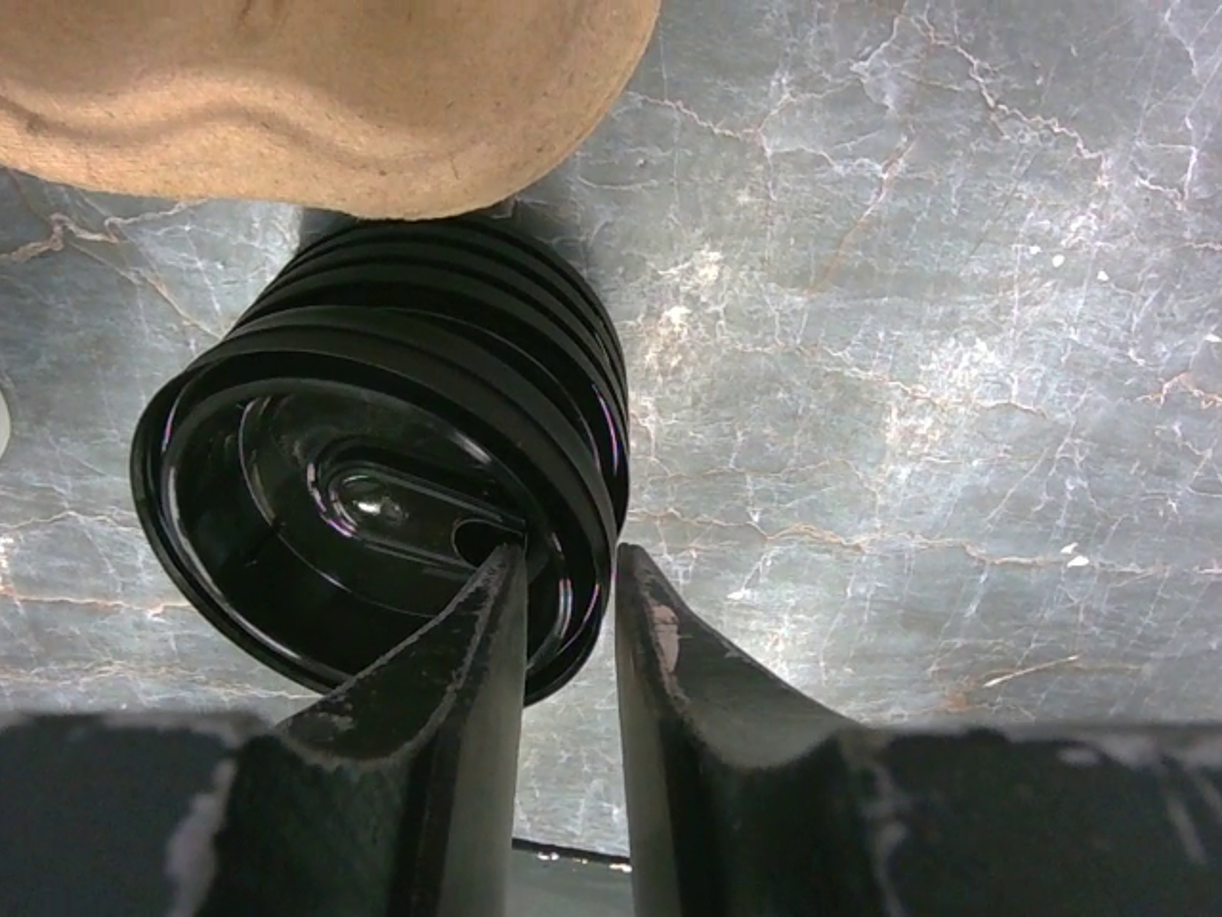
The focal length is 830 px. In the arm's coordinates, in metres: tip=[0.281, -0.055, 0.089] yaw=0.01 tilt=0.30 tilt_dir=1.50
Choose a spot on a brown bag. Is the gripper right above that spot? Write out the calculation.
Brown bag: at (359, 106)
Spot straight below the gripper: (567, 549)
Offset right in the image ≈ -0.027 m
Offset up in the image ≈ 0.076 m
Image right, in the arm's axes = (cos(yaw), sin(yaw)) = (cos(0.01), sin(0.01)) = (1.000, 0.010)
Image up, in the arm's axes = (-sin(yaw), cos(yaw)) = (-0.010, 1.000)
Move = offset right × image right + offset up × image up = -0.027 × (1.000, 0.010) + 0.076 × (-0.010, 1.000) = (-0.028, 0.076) m
New position = tip + move = (0.281, -0.055) + (-0.028, 0.076) = (0.253, 0.021) m
Length of the move = √((-0.028)² + 0.076²) = 0.081 m
Lined up (within 0.02 m)? 0.081 ≥ 0.02, so no
